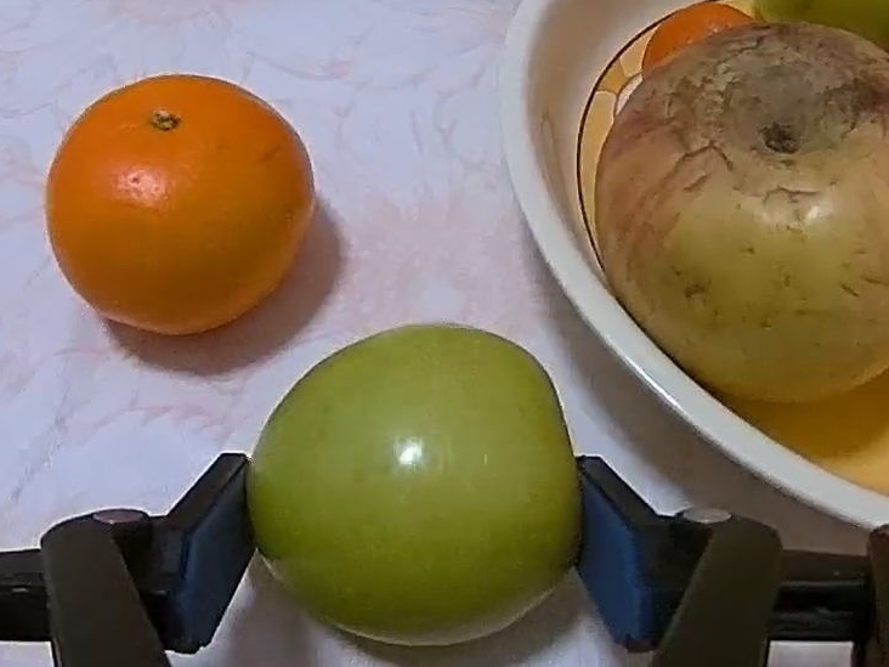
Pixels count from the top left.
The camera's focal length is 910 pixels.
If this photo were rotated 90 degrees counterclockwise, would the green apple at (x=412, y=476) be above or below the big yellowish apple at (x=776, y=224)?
below
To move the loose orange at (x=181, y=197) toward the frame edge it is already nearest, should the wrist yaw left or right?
right
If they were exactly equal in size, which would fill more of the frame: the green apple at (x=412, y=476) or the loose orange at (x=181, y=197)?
the green apple
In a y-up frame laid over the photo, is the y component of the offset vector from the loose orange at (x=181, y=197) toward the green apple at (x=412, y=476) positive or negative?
negative
